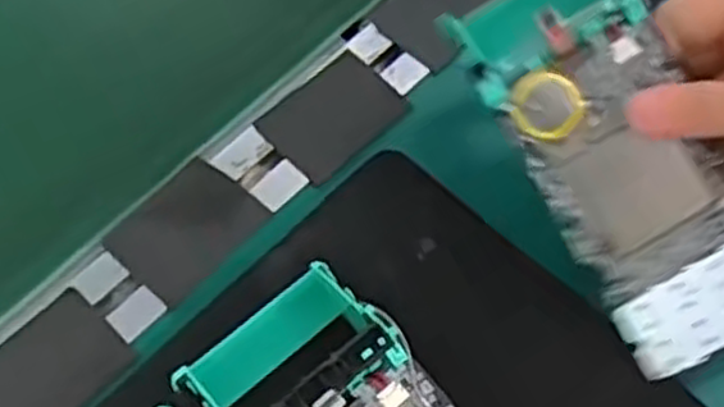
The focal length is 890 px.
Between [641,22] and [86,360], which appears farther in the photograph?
[86,360]

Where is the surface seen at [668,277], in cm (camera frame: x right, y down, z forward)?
(11.7, 2.8, 32.8)

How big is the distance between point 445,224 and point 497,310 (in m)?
0.043

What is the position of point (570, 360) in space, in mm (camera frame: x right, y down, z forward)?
(85, 64, 350)

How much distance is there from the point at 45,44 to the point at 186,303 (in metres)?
0.749

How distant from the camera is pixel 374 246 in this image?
1.229 ft

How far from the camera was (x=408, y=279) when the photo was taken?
1.214 feet

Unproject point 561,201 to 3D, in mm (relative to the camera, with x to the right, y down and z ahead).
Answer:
(76, -1, 332)

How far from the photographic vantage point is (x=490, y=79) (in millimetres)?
335

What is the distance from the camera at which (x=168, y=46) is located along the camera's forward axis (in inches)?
43.05

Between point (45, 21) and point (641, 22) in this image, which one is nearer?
point (641, 22)

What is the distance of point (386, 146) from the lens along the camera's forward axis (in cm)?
40.3

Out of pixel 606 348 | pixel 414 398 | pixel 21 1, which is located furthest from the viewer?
pixel 21 1

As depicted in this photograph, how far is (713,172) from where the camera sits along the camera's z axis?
0.329 meters

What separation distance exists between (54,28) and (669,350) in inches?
34.79

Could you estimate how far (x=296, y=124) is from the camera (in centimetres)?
41.4

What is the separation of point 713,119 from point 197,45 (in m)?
0.861

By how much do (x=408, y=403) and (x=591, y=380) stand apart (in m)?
0.084

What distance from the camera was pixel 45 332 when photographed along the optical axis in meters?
0.382

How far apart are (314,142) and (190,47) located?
0.724m

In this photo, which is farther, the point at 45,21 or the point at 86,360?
the point at 45,21

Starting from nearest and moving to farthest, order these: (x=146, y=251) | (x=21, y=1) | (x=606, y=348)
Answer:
(x=606, y=348) → (x=146, y=251) → (x=21, y=1)

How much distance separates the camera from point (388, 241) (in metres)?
0.374
